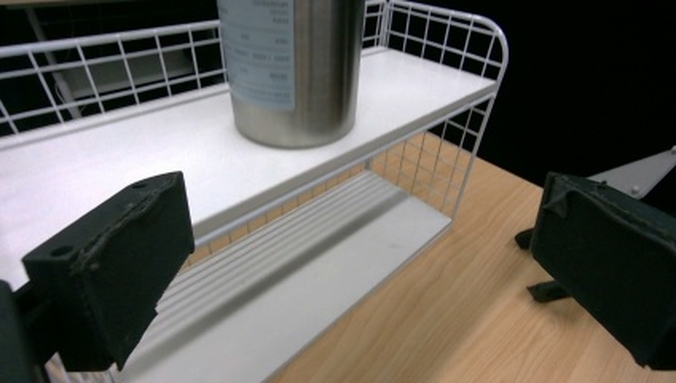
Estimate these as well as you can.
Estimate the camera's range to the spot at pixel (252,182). The camera is 19.6 cm from the spot at pixel (252,182).
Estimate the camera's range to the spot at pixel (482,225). The camera is 47.3 cm from the spot at pixel (482,225).
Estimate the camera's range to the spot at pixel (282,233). The camera is 42.2 cm from the spot at pixel (282,233).
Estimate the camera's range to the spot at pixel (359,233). The camera is 42.9 cm from the spot at pixel (359,233).
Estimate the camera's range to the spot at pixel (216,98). The camera is 28.4 cm from the spot at pixel (216,98).
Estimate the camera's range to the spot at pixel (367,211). The camera is 46.2 cm from the spot at pixel (367,211).
